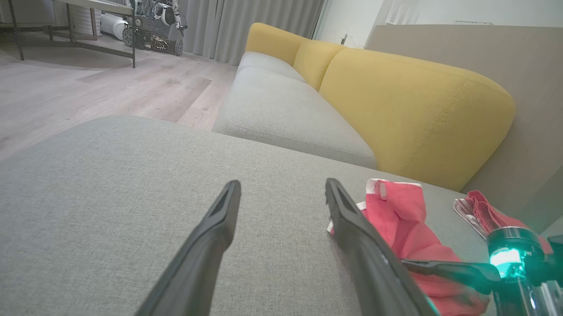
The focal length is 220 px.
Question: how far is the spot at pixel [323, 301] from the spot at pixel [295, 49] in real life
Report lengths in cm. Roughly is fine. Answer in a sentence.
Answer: The vector from the spot at pixel [295, 49] to the spot at pixel [323, 301] has a length of 285cm.

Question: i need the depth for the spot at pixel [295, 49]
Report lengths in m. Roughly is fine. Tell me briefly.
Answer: The spot at pixel [295, 49] sits 2.59m from the camera.

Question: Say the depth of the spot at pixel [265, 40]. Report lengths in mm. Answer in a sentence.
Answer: From where the picture was taken, the spot at pixel [265, 40] is about 2590mm away.

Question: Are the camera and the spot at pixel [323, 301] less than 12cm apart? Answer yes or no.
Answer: No

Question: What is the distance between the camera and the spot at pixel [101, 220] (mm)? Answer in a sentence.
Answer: In this image, the depth of the spot at pixel [101, 220] is roughly 212mm.

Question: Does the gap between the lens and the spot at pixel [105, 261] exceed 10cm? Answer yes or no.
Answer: Yes

